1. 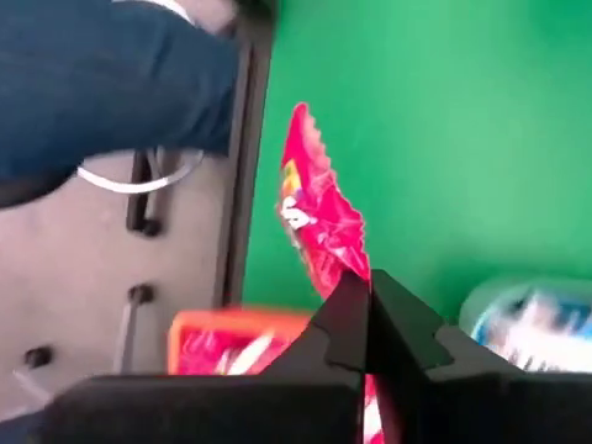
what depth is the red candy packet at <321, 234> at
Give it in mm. About 106 mm.
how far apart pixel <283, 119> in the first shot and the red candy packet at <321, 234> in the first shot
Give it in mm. About 164 mm.
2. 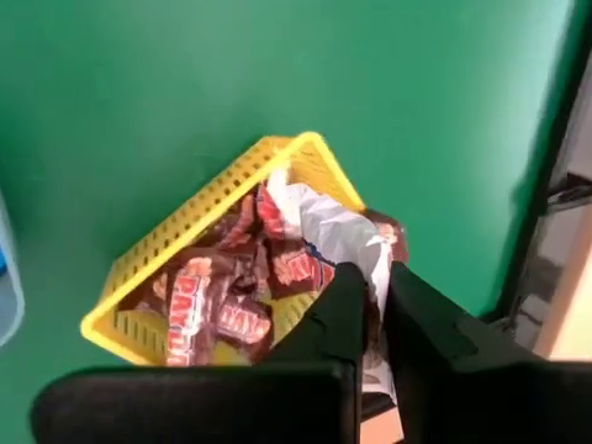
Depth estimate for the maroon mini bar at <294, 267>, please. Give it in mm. About 238 mm.
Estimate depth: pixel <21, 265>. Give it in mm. About 231 mm.
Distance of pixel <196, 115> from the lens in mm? About 235 mm.
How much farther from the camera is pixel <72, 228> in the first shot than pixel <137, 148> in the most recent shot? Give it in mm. 1014 mm.
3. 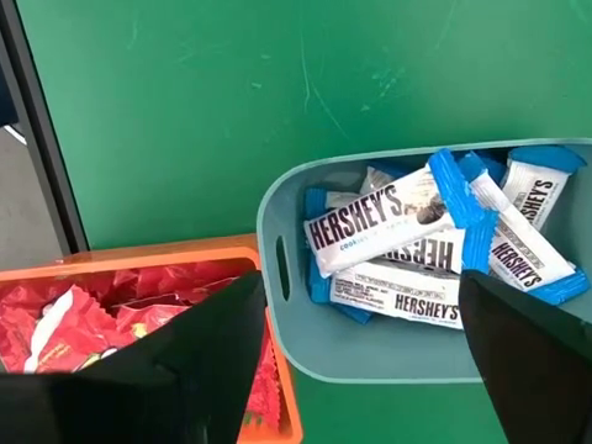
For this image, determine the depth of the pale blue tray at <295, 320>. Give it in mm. About 200 mm.
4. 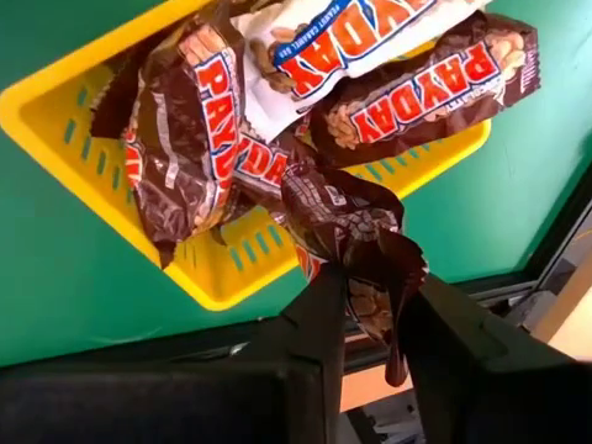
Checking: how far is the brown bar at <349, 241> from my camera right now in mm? About 100 mm.
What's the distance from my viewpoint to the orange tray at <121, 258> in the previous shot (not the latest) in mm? About 195 mm.
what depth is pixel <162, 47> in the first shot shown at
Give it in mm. About 399 mm.
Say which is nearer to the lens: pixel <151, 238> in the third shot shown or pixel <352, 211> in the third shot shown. Pixel <352, 211> in the third shot shown.
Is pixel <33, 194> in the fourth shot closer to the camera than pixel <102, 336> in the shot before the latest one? Yes.
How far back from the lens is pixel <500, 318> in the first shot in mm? About 223 mm.
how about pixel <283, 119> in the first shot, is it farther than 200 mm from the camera Yes.
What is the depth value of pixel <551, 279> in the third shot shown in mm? About 187 mm.
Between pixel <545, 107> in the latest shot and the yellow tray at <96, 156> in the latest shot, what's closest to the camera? The yellow tray at <96, 156> in the latest shot.
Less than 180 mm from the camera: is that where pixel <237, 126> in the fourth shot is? Yes.
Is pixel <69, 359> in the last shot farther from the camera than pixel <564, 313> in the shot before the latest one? Yes.
